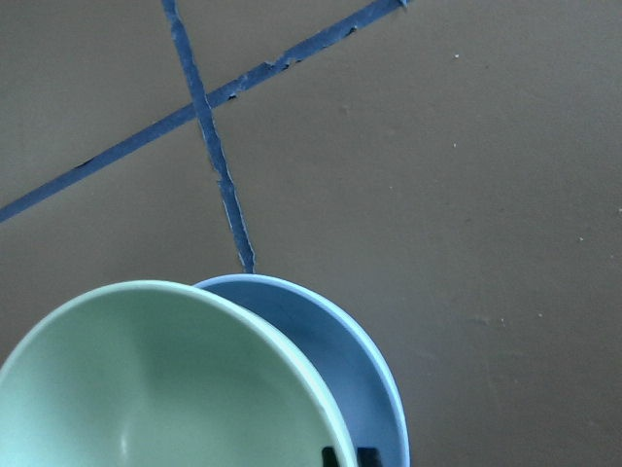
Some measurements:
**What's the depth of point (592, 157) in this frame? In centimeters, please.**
19.5 centimeters.

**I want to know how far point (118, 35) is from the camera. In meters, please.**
0.293 meters.

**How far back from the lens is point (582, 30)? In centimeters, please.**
19.8 centimeters.

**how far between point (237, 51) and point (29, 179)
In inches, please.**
7.0 inches.

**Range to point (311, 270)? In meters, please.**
0.238 meters.

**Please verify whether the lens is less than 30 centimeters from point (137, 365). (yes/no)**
Yes.

